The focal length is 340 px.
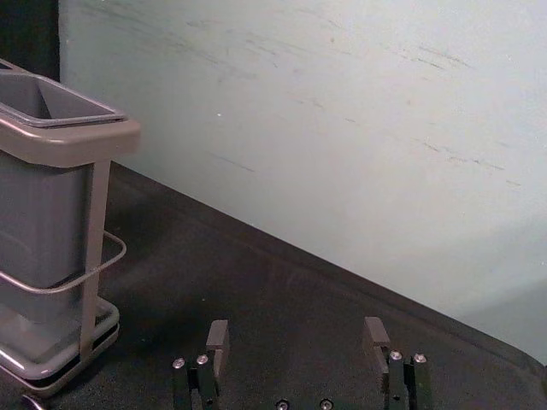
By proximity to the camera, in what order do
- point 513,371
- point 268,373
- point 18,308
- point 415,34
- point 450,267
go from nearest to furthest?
point 18,308 < point 268,373 < point 513,371 < point 415,34 < point 450,267

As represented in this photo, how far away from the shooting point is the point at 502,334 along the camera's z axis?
0.71 m

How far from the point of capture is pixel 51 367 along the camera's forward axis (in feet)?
0.65

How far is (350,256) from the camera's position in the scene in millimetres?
756

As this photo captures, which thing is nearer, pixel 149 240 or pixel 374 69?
pixel 149 240

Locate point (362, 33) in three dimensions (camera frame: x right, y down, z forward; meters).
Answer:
(0.158, -0.303, 0.588)

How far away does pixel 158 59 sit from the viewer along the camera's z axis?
73.0cm

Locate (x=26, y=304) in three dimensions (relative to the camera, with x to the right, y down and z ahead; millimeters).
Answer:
(-140, 56, 189)

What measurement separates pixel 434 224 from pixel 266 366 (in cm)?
52.3

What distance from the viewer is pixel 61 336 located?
21.1cm

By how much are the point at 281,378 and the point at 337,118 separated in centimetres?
51.0

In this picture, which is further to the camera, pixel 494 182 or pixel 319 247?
pixel 319 247

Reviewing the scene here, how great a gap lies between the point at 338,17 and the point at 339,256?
48.3cm

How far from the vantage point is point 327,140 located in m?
0.68

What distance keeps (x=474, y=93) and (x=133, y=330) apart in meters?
0.62

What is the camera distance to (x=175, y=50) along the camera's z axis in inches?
27.94

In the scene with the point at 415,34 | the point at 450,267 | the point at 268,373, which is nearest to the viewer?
the point at 268,373

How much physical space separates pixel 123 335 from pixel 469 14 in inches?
25.62

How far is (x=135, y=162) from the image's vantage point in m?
0.85

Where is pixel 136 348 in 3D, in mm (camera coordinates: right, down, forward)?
(-102, 107, 250)

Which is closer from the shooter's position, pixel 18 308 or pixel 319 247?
pixel 18 308

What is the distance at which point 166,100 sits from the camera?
760mm

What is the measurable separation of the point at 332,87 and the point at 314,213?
265mm
